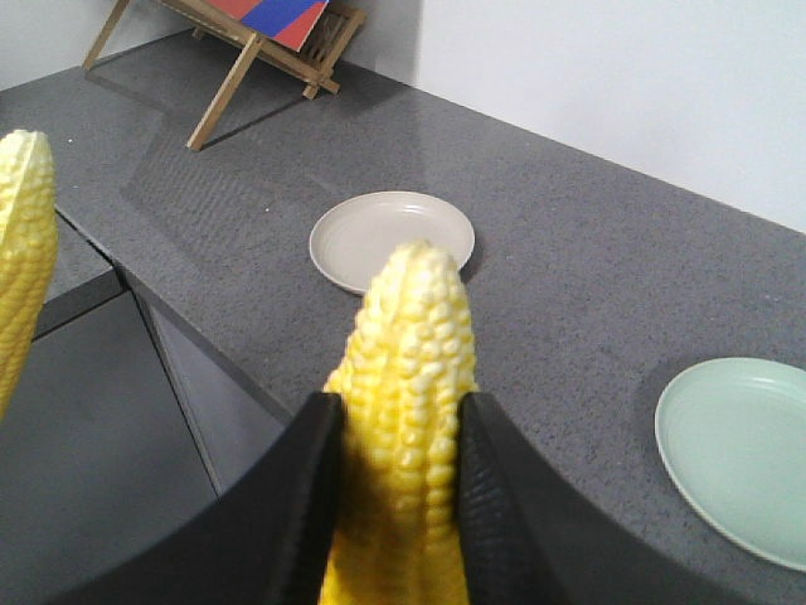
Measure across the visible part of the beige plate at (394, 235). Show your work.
True span ≈ 20.3 cm
Endpoints: (312, 257), (467, 217)
Span in pixels = √((467 - 312)² + (257 - 217)²) = 160 px
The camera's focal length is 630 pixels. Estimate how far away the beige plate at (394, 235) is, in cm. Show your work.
Depth = focal length · true span / span in pixels = 630 · 20.3 / 160 = 79.9 cm
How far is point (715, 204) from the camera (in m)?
0.825
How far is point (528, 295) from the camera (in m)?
0.704
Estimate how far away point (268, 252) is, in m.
0.781
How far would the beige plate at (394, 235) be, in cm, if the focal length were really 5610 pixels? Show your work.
Depth = focal length · true span / span in pixels = 5610 · 20.3 / 160 = 711.8 cm
